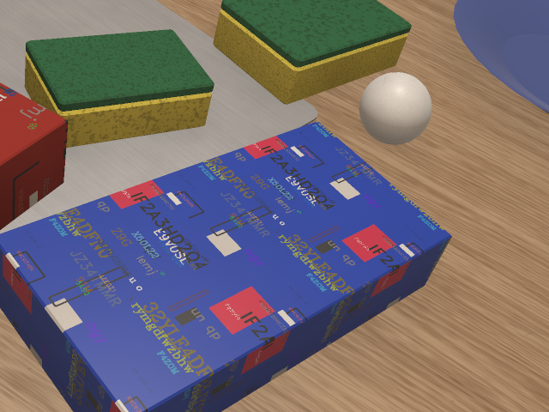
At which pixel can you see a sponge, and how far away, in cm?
(118, 84), 38.7 cm

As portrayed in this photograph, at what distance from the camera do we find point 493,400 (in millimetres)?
338

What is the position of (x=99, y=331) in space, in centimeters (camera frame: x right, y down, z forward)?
(-6.1, 4.4, 26.8)

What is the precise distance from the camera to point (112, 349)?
0.866 feet

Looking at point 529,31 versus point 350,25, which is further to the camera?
point 529,31

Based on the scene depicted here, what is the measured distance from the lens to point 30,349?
0.297m

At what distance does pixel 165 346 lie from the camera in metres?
0.270

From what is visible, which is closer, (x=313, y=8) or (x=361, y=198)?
(x=361, y=198)

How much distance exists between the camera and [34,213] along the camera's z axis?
1.152ft

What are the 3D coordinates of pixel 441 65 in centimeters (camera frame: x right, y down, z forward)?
(12.1, -10.2, 55.2)

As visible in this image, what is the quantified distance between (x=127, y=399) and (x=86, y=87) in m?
0.183

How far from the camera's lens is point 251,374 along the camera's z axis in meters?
0.294

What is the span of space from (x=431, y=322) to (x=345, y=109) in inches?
6.58

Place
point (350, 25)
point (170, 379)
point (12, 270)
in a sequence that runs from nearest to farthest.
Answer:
point (170, 379)
point (12, 270)
point (350, 25)

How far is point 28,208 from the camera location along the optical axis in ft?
1.151

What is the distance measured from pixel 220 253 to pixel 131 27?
0.760 ft

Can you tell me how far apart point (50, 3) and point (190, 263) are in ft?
0.858

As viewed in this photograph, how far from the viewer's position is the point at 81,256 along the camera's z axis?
0.955 feet
